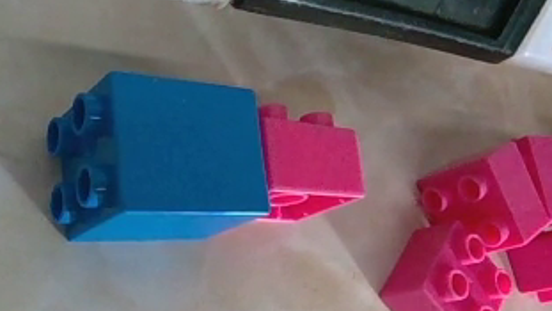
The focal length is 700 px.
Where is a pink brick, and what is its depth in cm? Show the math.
Location: (487, 192)
Edge pixels: (441, 223), (534, 186)
Span in the image = √((534 - 441)² + (223 - 186)²) = 100 px
True span ≈ 3.3 cm
Distance = focal length × true span / span in the image = 700 × 3.3 / 100 = 23.1 cm
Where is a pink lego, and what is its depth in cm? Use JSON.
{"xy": [315, 169], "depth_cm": 17.9}
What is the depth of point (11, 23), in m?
0.17
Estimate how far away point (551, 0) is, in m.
0.24
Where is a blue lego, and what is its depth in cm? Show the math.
Location: (160, 157)
Edge pixels: (59, 158), (262, 152)
Span in the image = √((262 - 59)² + (158 - 152)²) = 203 px
True span ≈ 4.8 cm
Distance = focal length × true span / span in the image = 700 × 4.8 / 203 = 16.6 cm
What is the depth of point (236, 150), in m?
0.17
